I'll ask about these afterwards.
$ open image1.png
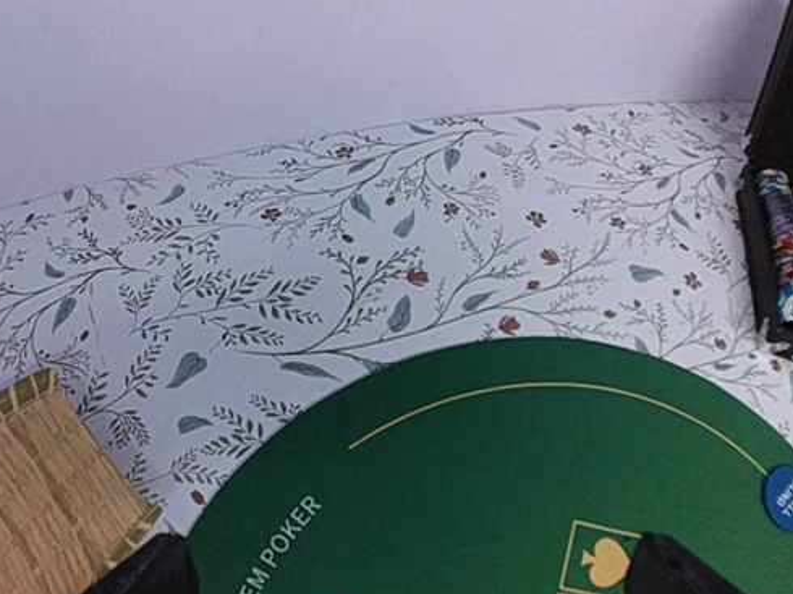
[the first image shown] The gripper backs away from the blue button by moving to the left.
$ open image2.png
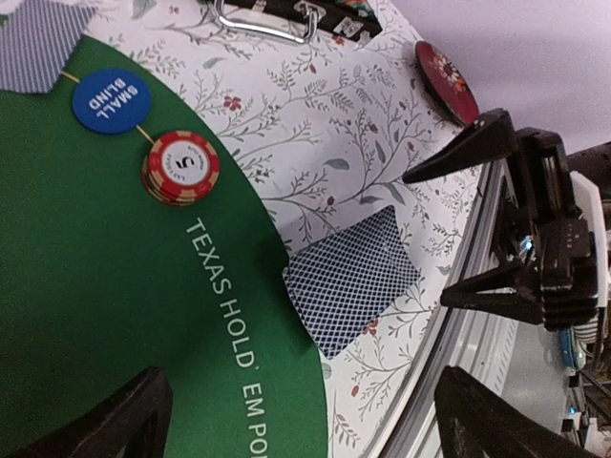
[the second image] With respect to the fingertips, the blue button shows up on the left side of the frame.
